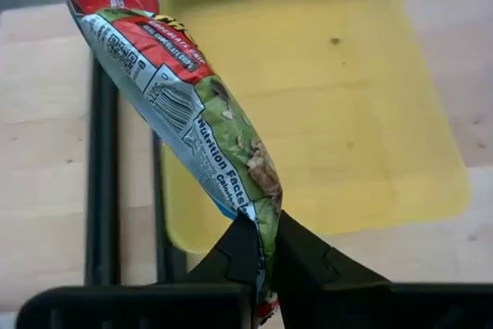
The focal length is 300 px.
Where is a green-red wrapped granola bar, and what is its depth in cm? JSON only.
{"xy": [181, 100], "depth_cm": 9.5}
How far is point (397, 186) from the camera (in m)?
0.248
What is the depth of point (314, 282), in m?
0.060
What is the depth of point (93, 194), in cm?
25.6
